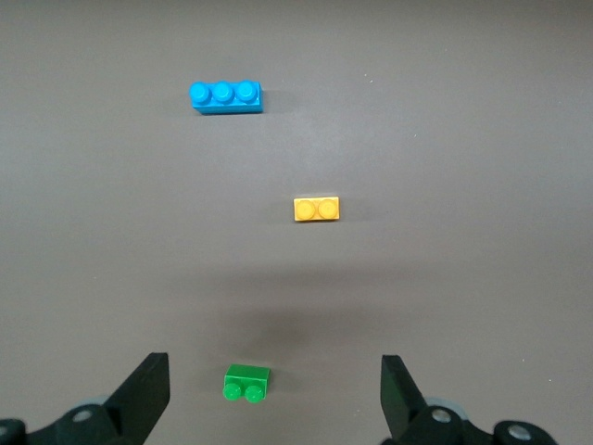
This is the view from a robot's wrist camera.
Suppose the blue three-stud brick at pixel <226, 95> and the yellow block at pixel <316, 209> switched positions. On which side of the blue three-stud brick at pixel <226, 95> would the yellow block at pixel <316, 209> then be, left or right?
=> left
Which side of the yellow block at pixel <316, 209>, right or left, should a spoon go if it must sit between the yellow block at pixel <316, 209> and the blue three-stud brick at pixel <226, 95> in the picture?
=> left
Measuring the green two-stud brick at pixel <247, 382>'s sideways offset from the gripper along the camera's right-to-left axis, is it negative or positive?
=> positive
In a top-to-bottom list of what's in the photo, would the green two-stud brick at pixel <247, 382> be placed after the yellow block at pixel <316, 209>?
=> yes
